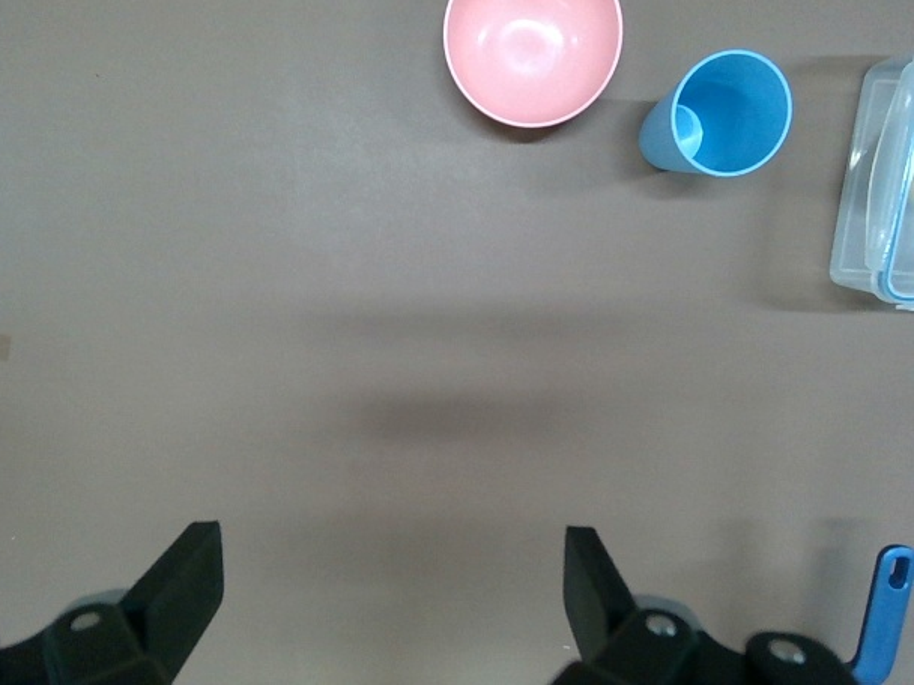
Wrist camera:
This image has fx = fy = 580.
> Say whether the arm needs to shift left or right to align with the pink bowl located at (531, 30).
right
> Forward distance along the gripper's axis, fingertips to the pink bowl?
roughly 33.6 centimetres
